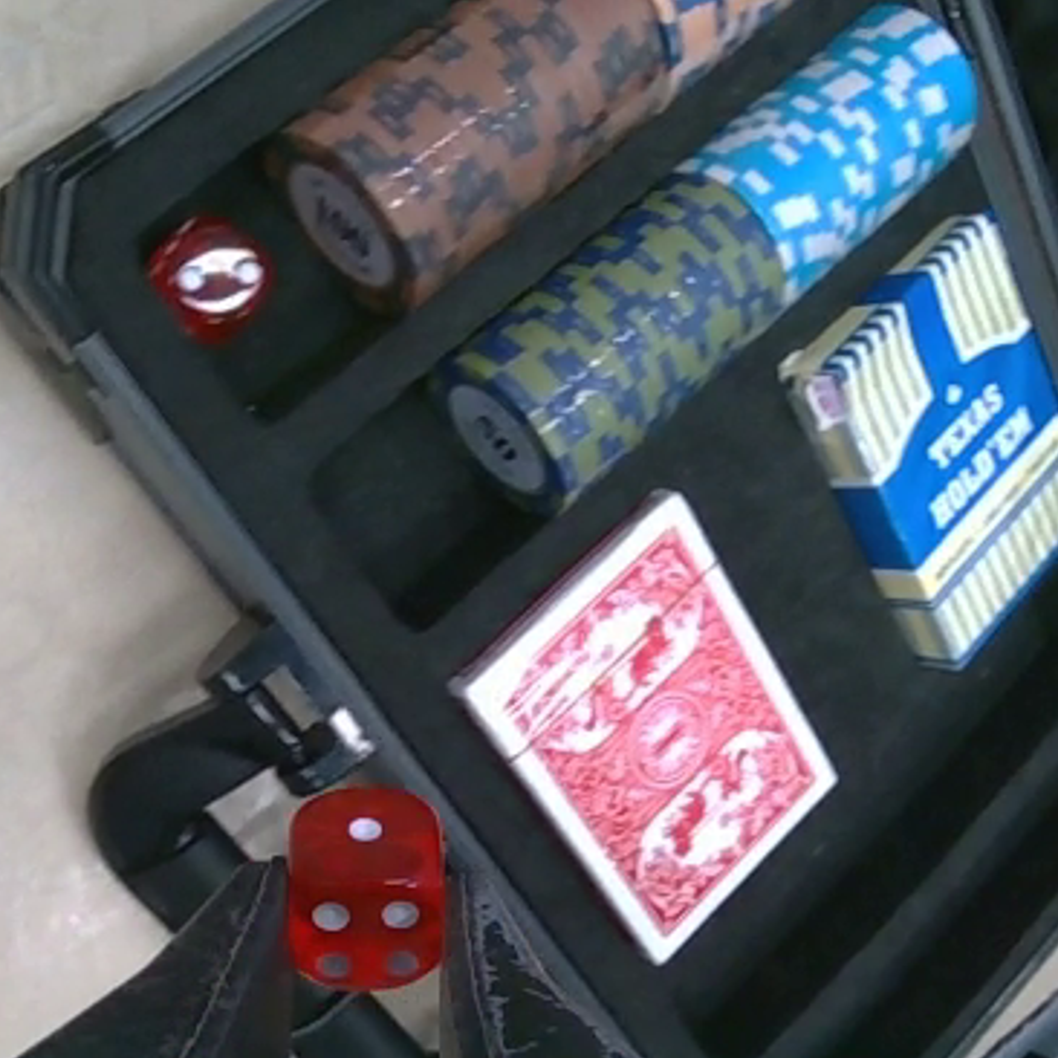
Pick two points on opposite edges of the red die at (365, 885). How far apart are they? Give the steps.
True size ~ 2.3 cm
Opposite edges: (365, 790), (365, 990)
Size in the image = 990 - 790 = 200 px
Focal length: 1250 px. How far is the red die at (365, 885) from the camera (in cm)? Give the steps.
Depth = focal length * true size / size in the image = 1250 * 2.3 / 200 = 14.4 cm
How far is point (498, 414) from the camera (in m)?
0.25
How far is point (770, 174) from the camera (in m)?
0.25
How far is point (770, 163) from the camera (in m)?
0.25
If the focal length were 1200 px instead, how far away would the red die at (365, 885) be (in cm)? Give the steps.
Depth = focal length * true size / size in the image = 1200 * 2.3 / 200 = 13.8 cm
